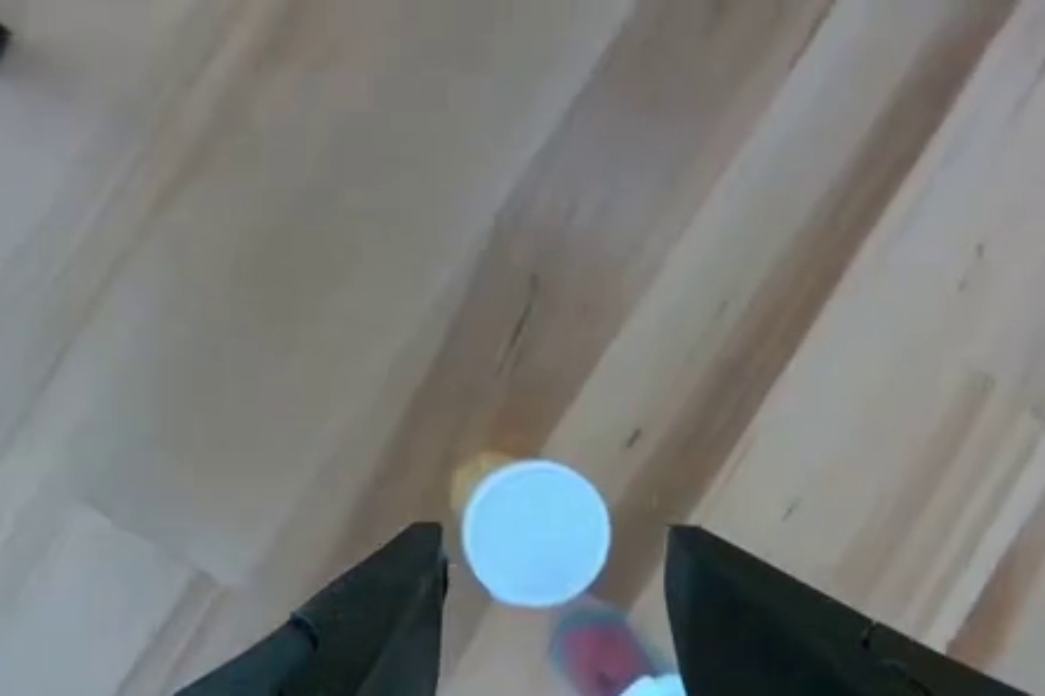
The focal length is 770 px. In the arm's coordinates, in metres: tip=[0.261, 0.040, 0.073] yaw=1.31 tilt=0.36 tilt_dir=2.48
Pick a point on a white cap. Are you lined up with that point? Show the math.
White cap: pixel (533, 516)
Spot straight below the gripper: (538, 538)
Offset right in the image ~ -0.001 m
Offset up in the image ~ 0.004 m
Image right, in the arm's axes = (cos(yaw), sin(yaw)) = (cos(1.31), sin(1.31)) = (0.258, 0.966)
Image up, in the arm's axes = (-sin(yaw), cos(yaw)) = (-0.966, 0.258)
Move = offset right * image right + offset up * image up = -0.001 * (0.258, 0.966) + 0.004 * (-0.966, 0.258) = (-0.004, 0.000) m
Target = tip + move = (0.261, 0.040) + (-0.004, 0.000) = (0.257, 0.040) m
Distance to move = sqrt((-0.004)**2 + 0.000**2) = 0.004 m
Lined up (within 0.02 m)? 0.004 < 0.02, so yes
